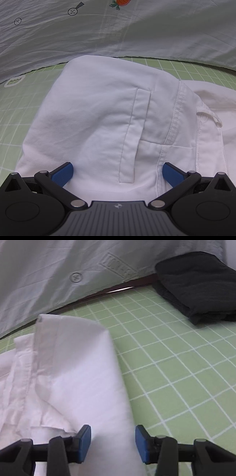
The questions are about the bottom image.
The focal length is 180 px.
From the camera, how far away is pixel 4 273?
37.4 centimetres

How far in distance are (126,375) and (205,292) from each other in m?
0.270

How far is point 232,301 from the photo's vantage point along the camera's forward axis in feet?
1.070

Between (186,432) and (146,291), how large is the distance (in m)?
0.437

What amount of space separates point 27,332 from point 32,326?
0.096 ft

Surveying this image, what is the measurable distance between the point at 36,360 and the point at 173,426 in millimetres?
213

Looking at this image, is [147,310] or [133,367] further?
[147,310]

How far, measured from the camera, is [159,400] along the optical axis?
0.732ft

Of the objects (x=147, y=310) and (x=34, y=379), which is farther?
(x=147, y=310)

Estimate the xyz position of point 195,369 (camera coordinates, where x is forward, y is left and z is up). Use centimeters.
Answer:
(25.4, -11.5, -1.5)

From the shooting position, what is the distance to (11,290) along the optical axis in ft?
1.336

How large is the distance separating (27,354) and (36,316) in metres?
0.210

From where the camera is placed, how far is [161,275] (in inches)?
17.91

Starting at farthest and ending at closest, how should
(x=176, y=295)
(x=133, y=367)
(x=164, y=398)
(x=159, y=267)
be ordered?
1. (x=159, y=267)
2. (x=176, y=295)
3. (x=133, y=367)
4. (x=164, y=398)

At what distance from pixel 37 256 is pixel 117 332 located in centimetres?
29.3

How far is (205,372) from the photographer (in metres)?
0.248

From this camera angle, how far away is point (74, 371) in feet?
0.851

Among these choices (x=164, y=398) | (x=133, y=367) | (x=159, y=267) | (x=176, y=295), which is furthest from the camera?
(x=159, y=267)

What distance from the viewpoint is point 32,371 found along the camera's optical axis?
26.1 cm

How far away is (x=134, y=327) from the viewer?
1.189ft

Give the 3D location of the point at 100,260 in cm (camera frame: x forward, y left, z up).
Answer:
(42.5, 4.4, 25.4)

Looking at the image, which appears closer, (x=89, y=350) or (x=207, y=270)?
(x=89, y=350)

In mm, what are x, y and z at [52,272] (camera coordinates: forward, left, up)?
(414, 163, 223)
